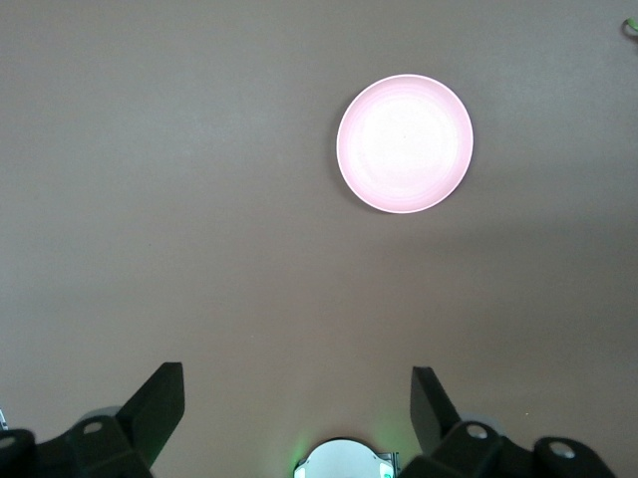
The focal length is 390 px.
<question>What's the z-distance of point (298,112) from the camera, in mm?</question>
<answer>That's 585 millimeters.</answer>
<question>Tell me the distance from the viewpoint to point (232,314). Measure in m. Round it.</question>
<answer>The depth is 0.67 meters.</answer>
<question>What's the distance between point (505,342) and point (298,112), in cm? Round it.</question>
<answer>I get 51 centimeters.</answer>
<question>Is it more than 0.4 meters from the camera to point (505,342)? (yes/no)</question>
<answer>yes</answer>
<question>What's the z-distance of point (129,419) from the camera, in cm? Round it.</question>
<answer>11 centimeters or so.</answer>
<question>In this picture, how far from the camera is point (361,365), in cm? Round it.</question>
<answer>It's about 68 centimeters away.</answer>
